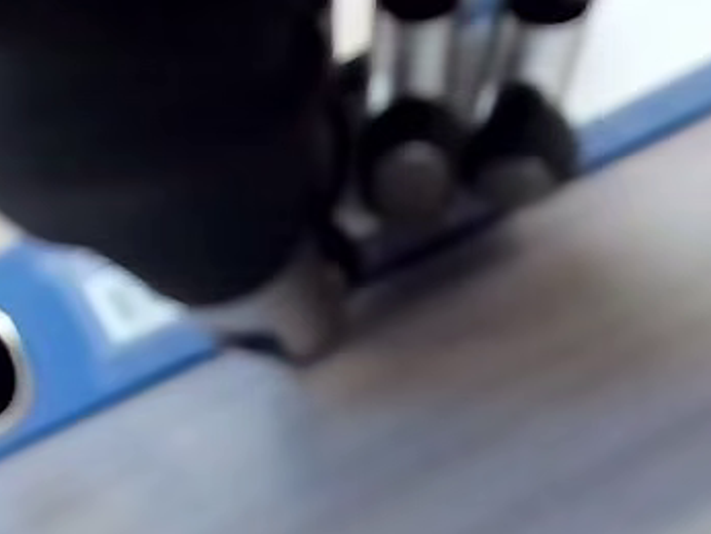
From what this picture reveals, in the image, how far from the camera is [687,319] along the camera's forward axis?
8.3cm

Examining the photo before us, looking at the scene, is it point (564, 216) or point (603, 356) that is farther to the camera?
point (564, 216)

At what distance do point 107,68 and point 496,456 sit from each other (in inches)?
2.34

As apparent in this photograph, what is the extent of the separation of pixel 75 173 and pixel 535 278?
8.2 centimetres

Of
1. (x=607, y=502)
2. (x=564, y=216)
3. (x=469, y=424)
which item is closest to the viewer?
(x=607, y=502)

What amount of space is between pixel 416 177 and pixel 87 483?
0.300 feet

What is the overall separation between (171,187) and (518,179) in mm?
68

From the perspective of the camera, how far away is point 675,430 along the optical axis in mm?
67

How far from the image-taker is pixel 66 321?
0.15m

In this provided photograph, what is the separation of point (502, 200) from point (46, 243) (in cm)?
7.6

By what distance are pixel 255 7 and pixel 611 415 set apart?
2.28 inches

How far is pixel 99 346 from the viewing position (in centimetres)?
15.5

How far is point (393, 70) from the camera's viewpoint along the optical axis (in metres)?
0.12

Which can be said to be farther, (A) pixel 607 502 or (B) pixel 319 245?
(B) pixel 319 245

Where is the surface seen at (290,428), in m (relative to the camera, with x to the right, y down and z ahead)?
(-0.011, 0.028, 0.110)

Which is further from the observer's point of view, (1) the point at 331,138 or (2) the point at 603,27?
(2) the point at 603,27

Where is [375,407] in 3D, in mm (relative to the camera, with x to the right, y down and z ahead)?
(3, 23, 101)

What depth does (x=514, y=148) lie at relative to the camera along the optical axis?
109 mm

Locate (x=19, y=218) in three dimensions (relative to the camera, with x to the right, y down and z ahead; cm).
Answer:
(-3.3, -0.5, 6.0)

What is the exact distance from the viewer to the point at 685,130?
14.7cm

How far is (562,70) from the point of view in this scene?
117 mm

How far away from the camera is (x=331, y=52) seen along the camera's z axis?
0.08 metres

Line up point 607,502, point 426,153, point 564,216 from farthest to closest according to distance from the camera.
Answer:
point 564,216 > point 426,153 > point 607,502
